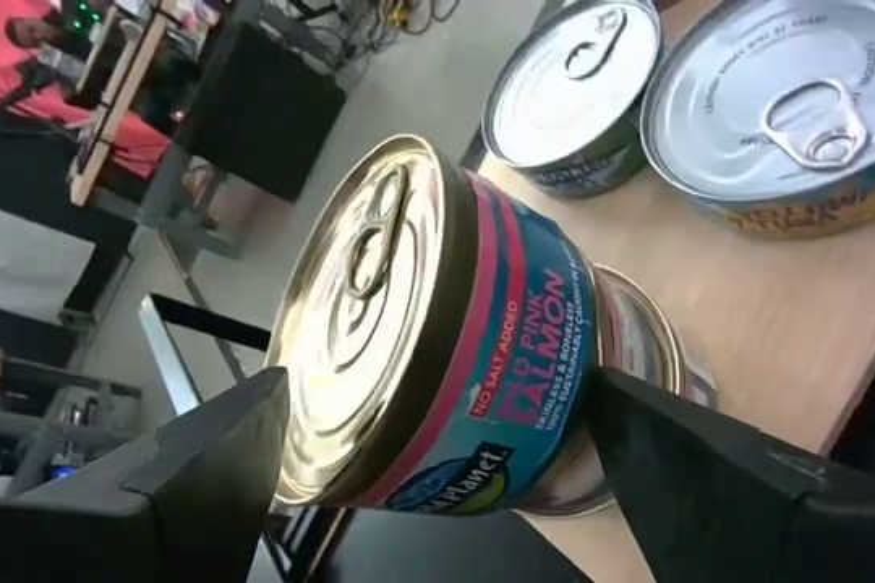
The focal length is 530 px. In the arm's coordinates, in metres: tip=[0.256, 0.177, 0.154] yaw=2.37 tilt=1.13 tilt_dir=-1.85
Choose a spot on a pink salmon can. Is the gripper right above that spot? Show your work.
Pink salmon can: pixel (519, 324)
Going straight down, the gripper lands at: (440, 387)
Gap right in the image ≈ 0.021 m
Gap up in the image ≈ 0.006 m
Image right, in the arm's axes = (cos(yaw), sin(yaw)) = (cos(2.37), sin(2.37)) = (-0.717, 0.697)
Image up, in the arm's axes = (-sin(yaw), cos(yaw)) = (-0.697, -0.717)
Move = gap right × image right + gap up × image up = 0.021 × (-0.717, 0.697) + 0.006 × (-0.697, -0.717) = (-0.019, 0.010) m
Target = tip + move = (0.256, 0.177) + (-0.019, 0.010) = (0.237, 0.187) m
Length of the move = √((-0.019)² + 0.010²) = 0.021 m
Lined up (within 0.02 m)? 0.021 ≥ 0.02, so no
